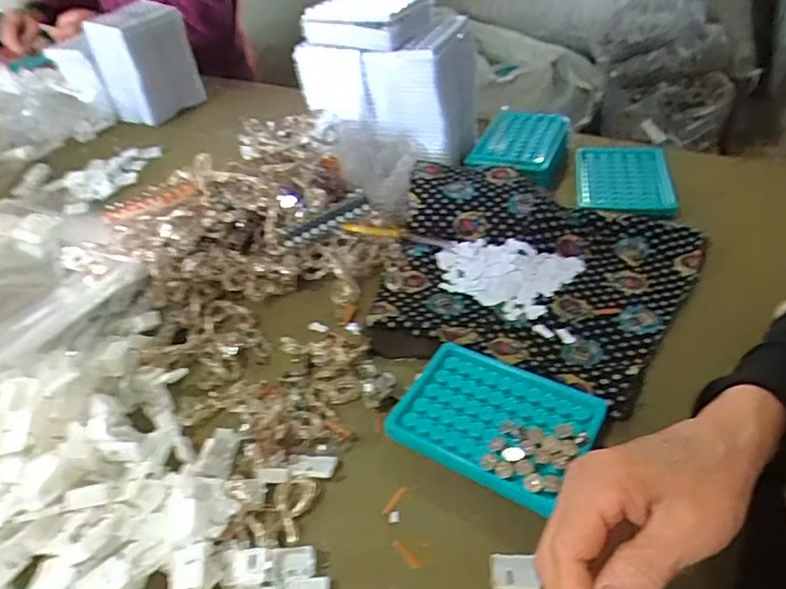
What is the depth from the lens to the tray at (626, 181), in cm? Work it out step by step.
Edge pixels: (575, 179), (674, 183)
True span across the view ≈ 11.2 cm
Span in pixels = √((674 − 575)² + (183 − 179)²) = 99 px
Focal length ≈ 550 px
Depth = focal length × true span / span in pixels = 550 × 11.2 / 99 = 62.2 cm
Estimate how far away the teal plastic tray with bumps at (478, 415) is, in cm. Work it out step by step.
Edge pixels: (426, 366), (589, 450)
True span across the view ≈ 13.4 cm
Span in pixels = √((589 − 426)² + (450 − 366)²) = 183 px
Depth = focal length × true span / span in pixels = 550 × 13.4 / 183 = 40.3 cm
